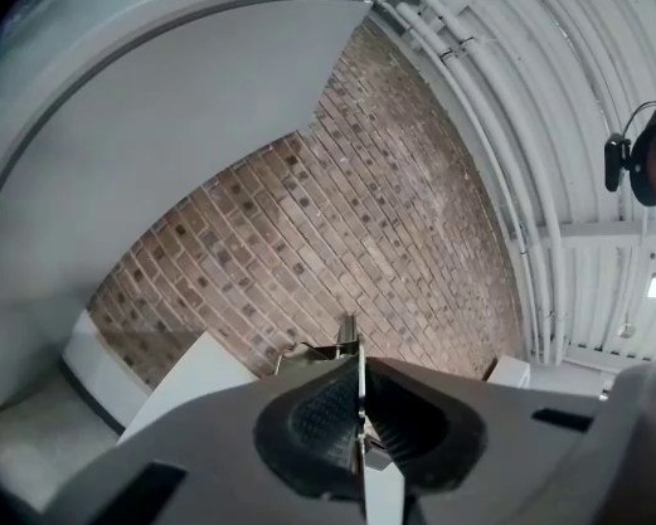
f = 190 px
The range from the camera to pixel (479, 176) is 104.3 cm.
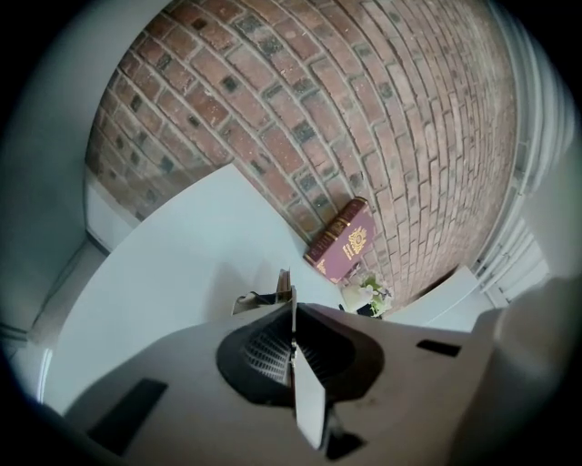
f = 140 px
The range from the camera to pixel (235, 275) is 14.7 cm.
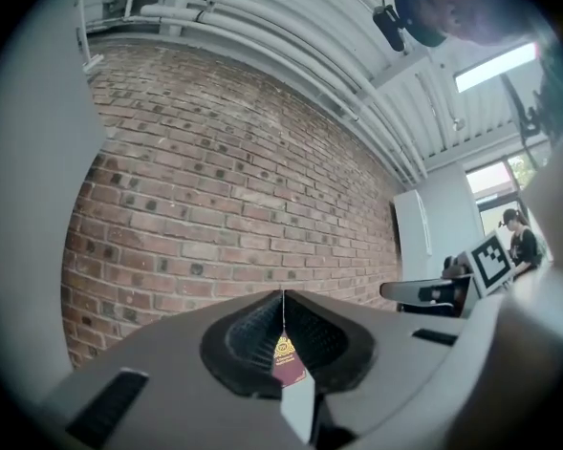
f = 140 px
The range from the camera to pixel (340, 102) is 95.9 cm.
